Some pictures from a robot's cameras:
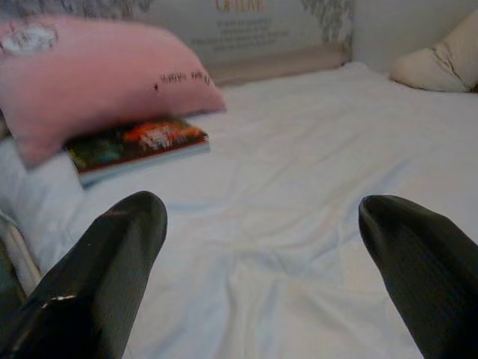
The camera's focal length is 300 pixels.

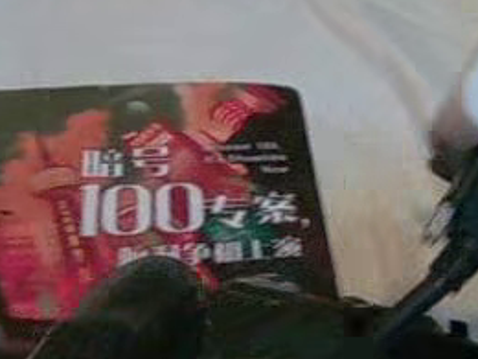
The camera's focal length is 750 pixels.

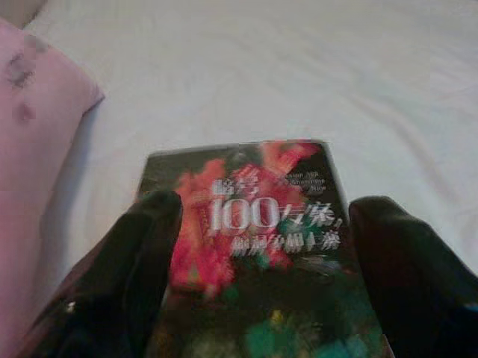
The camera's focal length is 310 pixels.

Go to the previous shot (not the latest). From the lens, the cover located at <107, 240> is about 250 millimeters away.
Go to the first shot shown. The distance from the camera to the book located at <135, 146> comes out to 475 millimeters.
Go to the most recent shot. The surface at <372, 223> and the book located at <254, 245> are 78 millimeters apart.
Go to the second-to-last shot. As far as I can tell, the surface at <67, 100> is 300 millimeters from the camera.
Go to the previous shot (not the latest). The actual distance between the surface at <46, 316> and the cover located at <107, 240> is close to 32 millimeters.
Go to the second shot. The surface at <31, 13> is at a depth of 356 millimeters.
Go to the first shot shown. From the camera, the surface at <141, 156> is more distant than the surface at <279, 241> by 130 millimeters.
